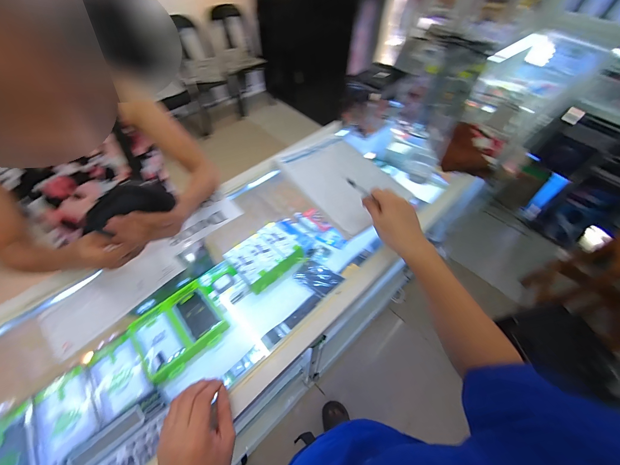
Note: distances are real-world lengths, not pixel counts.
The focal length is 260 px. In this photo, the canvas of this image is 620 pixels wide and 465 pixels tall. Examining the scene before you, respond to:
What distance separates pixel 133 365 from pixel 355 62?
8.454ft

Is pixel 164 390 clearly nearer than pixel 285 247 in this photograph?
Yes

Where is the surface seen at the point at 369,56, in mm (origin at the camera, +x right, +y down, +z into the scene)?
(512, -1524, 2273)

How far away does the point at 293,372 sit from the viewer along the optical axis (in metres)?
0.805

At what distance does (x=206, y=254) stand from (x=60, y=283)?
1.148ft

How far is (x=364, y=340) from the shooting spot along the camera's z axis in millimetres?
1249

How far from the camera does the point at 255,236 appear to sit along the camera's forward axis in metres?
0.822

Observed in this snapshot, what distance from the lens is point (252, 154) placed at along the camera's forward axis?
2053 millimetres

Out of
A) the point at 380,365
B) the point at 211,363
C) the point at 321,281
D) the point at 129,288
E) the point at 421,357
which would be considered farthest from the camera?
the point at 380,365

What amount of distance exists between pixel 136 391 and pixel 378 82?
1.007 m

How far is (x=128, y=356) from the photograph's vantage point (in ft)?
2.084

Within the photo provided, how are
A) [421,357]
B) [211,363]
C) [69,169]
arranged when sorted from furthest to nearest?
[421,357] → [211,363] → [69,169]

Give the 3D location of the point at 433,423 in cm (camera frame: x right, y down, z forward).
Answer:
(48.4, 75.0, 102.8)

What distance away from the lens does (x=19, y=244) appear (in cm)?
51.6

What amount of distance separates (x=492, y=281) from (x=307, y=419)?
1.521 meters

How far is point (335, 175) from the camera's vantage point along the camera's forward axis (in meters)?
0.643

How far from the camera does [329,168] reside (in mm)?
660

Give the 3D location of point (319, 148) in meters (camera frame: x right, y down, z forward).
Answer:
(0.026, -0.221, 0.688)

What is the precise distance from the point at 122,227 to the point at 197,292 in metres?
0.400

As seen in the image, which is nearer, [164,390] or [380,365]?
[164,390]

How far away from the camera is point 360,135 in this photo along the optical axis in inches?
29.78

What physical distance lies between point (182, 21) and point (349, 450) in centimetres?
295.3

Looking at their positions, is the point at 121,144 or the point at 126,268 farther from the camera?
the point at 121,144
